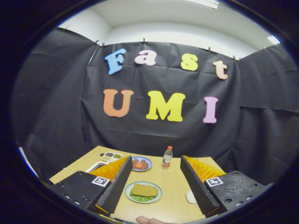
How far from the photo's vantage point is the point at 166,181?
1.587 ft

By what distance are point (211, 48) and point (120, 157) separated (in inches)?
66.66

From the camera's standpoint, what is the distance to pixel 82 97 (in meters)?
0.914

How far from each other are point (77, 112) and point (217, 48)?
1.905 metres

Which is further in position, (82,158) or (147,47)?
(147,47)

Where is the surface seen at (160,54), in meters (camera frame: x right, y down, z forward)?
(0.095, -0.708, 0.902)

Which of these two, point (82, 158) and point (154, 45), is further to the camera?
point (154, 45)

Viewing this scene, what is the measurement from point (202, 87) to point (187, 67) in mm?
272

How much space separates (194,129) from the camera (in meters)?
0.909

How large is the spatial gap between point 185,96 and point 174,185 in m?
0.865

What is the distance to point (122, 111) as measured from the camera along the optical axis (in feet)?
3.168

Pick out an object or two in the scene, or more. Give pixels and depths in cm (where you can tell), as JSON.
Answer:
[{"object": "small blue plate", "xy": [142, 163], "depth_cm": 67.3}, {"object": "pale round plate", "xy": [157, 196]}, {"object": "bottle", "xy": [167, 157], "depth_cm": 60.8}, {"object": "divided tray", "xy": [111, 156], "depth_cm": 71.4}]

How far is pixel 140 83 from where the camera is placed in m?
0.945

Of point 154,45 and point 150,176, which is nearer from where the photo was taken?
point 150,176

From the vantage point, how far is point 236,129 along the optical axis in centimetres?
78.3

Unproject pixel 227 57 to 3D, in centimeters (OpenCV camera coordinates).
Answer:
(97.0, -82.8, 79.0)

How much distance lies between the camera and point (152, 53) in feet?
2.973

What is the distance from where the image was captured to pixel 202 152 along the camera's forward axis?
918mm
